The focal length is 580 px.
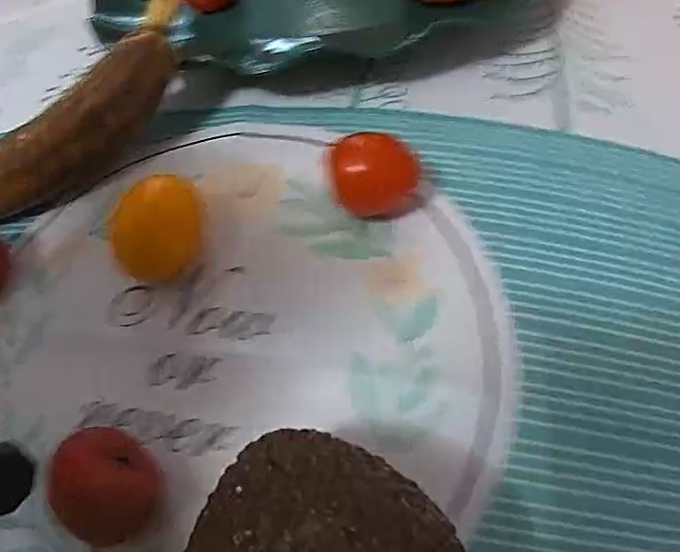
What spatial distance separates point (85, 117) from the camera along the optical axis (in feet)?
0.642

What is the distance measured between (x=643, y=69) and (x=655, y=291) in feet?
0.405

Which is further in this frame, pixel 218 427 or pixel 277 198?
pixel 277 198

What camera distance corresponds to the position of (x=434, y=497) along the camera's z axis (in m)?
0.139

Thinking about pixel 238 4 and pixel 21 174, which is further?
pixel 238 4

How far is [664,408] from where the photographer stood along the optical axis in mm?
143

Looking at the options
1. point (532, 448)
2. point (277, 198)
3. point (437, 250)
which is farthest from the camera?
point (277, 198)

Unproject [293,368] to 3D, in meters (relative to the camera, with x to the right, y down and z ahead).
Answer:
(-0.013, 0.027, 0.164)

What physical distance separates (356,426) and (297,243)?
66 millimetres

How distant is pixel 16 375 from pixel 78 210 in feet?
0.239

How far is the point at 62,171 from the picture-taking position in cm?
20.3

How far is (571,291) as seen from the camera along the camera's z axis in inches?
6.55

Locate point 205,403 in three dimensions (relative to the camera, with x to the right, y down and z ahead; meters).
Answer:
(-0.040, 0.037, 0.162)

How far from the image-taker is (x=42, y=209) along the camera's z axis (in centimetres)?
22.2

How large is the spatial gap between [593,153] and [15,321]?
224mm

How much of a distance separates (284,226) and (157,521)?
0.103m

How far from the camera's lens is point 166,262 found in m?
0.174

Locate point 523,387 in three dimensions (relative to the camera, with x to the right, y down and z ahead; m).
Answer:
(0.052, 0.029, 0.152)

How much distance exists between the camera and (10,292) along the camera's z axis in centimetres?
20.0

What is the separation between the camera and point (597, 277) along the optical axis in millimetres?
168

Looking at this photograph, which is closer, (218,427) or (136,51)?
(218,427)

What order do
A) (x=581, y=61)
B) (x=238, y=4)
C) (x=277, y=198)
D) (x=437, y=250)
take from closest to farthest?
1. (x=437, y=250)
2. (x=277, y=198)
3. (x=581, y=61)
4. (x=238, y=4)
